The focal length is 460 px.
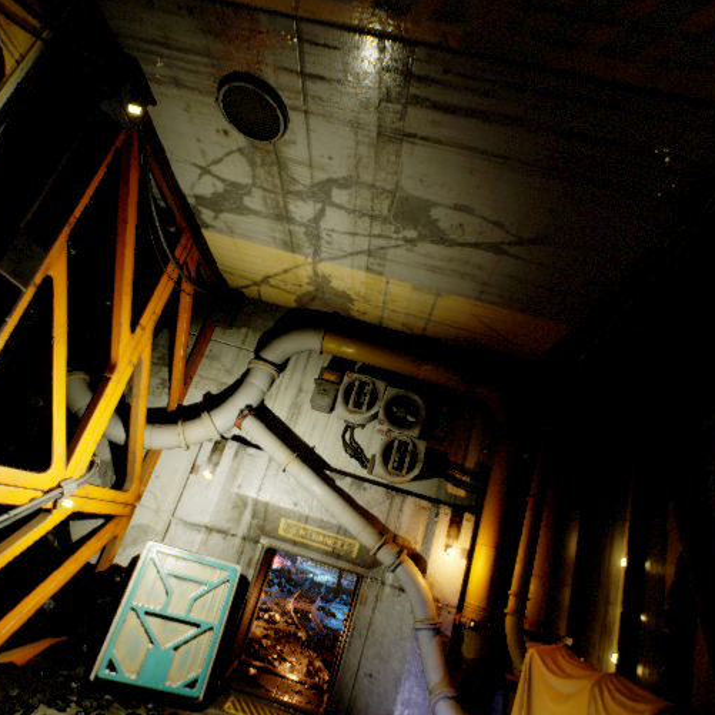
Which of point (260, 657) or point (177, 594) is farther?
point (260, 657)

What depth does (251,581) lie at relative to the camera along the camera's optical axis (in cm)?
817

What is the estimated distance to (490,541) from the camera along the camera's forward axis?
7609 mm

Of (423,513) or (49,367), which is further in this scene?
(423,513)

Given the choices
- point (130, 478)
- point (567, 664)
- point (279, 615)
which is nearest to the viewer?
point (567, 664)

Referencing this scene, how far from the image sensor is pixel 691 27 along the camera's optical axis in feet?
11.8

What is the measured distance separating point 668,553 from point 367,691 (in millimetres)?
5070

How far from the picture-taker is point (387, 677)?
7142 mm

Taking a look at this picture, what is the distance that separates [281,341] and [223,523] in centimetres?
352

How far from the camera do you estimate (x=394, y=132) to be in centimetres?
512

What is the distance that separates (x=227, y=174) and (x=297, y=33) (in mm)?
2484

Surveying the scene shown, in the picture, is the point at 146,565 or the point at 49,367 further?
the point at 146,565

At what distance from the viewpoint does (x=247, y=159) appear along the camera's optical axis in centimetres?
614

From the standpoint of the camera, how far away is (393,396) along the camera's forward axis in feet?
28.2

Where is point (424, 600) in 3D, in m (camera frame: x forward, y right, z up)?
(7.15, 1.07, -3.92)

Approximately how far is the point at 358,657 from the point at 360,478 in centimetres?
301

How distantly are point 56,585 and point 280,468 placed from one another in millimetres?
3776

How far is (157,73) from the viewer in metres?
5.31

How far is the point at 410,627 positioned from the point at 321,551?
1.99 m

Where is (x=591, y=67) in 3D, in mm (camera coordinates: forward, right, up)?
(4017, 1947, 2403)

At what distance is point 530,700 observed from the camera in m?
5.63

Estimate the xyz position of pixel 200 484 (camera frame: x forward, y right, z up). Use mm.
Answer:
(8057, -2844, -2311)

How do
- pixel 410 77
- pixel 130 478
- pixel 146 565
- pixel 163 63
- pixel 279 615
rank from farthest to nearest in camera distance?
pixel 279 615 → pixel 130 478 → pixel 146 565 → pixel 163 63 → pixel 410 77
